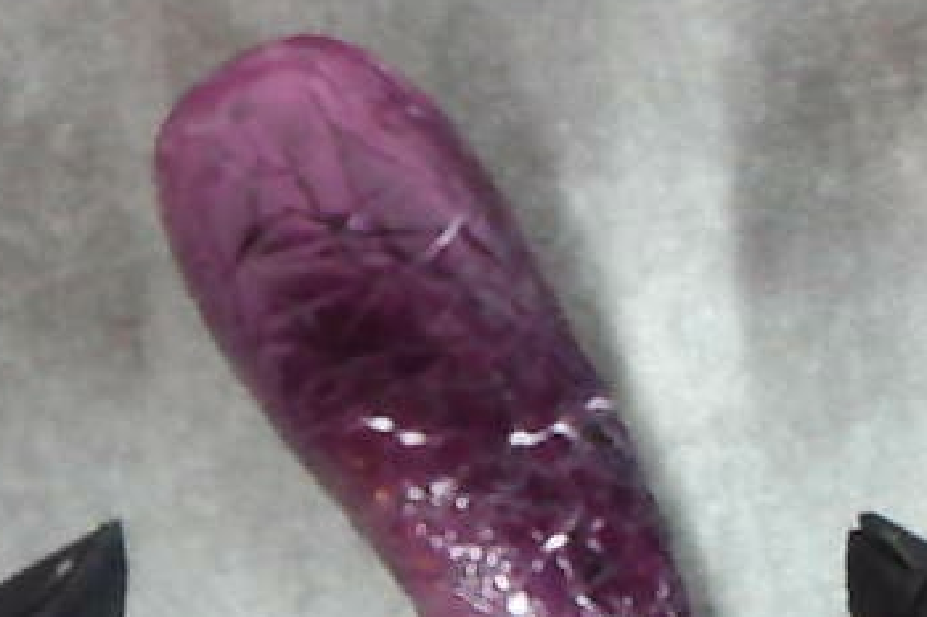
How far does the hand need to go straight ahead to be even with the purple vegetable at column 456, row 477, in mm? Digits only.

10

